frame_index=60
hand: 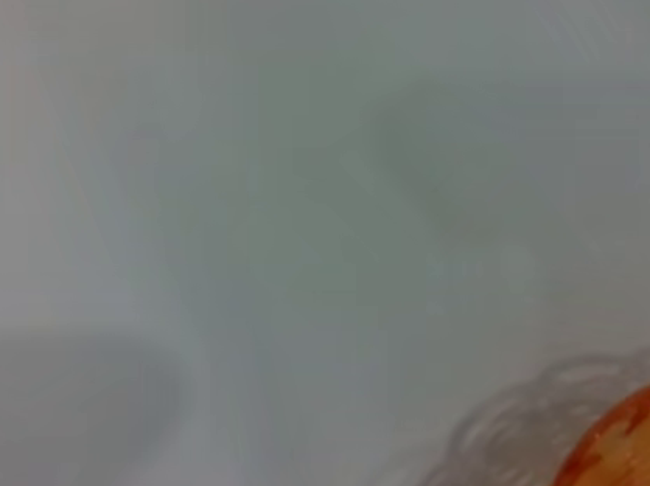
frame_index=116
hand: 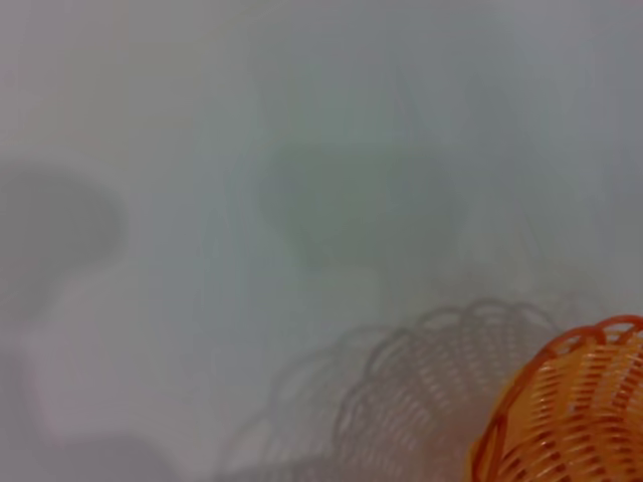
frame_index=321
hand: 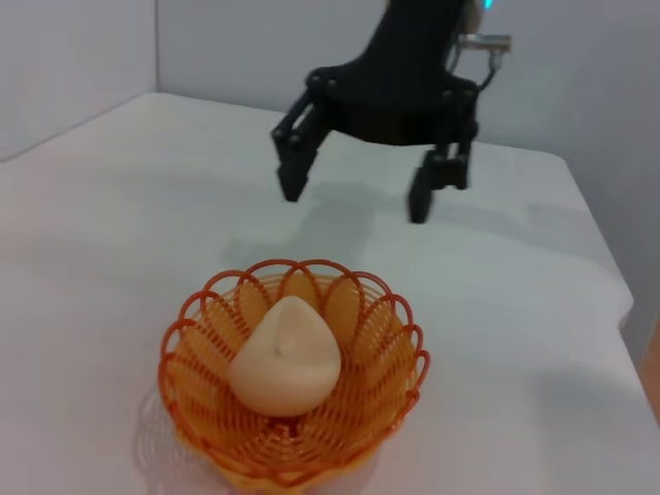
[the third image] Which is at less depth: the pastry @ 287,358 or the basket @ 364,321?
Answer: pastry
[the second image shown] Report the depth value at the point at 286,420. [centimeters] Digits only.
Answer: 21.3
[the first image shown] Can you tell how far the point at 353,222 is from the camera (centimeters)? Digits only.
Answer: 26.8
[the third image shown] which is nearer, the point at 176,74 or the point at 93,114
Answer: point at 93,114
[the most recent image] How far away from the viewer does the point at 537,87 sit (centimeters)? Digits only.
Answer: 82.0
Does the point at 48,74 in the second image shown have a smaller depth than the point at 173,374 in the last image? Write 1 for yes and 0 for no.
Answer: 1
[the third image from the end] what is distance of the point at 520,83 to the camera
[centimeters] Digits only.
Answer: 30.6
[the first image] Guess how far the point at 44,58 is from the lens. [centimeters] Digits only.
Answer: 26.2
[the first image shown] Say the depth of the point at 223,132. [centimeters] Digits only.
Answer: 26.8
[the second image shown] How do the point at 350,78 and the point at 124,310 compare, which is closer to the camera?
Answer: point at 124,310
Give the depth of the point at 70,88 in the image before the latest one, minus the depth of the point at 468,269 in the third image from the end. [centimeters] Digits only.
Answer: -6.9
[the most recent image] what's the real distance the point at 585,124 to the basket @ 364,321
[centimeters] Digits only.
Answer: 57.5
